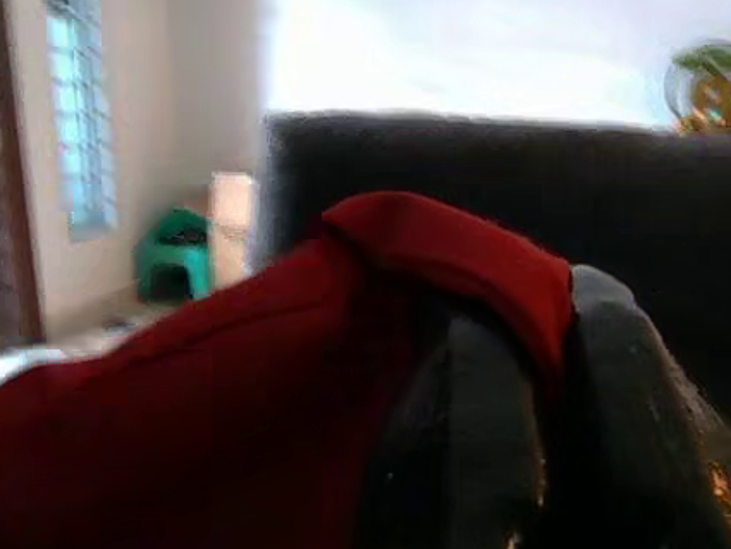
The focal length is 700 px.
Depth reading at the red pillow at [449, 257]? 0.082 m
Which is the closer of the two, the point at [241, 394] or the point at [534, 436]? The point at [534, 436]
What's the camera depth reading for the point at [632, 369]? 0.064 m
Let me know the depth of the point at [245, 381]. 0.097 m
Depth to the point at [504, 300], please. 0.073 m
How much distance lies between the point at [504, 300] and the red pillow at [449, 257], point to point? 0.011 m
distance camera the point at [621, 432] 0.059 m
